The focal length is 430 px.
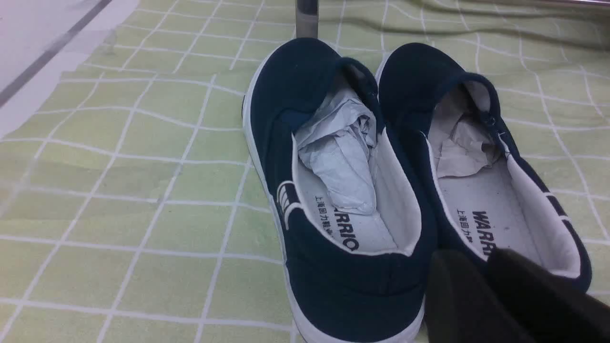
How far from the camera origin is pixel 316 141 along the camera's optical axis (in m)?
0.27

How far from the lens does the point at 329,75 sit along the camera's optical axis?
0.24 m

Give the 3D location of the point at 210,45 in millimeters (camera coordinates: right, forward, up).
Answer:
(-98, 436, 132)

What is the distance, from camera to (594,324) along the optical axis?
8.5 cm

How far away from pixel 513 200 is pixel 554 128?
0.430ft

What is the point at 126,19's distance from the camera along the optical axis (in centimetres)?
47.2

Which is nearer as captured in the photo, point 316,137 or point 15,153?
point 316,137

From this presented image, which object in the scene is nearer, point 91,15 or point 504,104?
point 504,104

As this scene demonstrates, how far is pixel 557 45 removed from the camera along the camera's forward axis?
0.45m

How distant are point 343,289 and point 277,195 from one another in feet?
0.20

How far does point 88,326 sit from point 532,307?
216mm

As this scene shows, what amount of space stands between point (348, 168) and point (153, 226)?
128 millimetres

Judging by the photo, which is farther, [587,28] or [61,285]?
[587,28]

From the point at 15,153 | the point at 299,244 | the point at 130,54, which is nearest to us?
the point at 299,244

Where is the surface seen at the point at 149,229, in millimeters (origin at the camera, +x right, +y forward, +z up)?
(-99, 271, -33)

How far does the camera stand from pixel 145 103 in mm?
358

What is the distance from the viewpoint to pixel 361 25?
46.7cm

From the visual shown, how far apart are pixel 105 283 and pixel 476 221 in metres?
0.22

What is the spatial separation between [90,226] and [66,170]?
0.06 meters

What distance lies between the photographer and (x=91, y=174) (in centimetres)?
30.4

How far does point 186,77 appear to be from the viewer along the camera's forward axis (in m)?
0.39

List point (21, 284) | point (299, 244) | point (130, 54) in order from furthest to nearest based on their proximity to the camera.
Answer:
point (130, 54) > point (21, 284) > point (299, 244)

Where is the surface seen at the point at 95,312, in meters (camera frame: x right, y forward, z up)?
(-0.113, 0.231, -0.073)
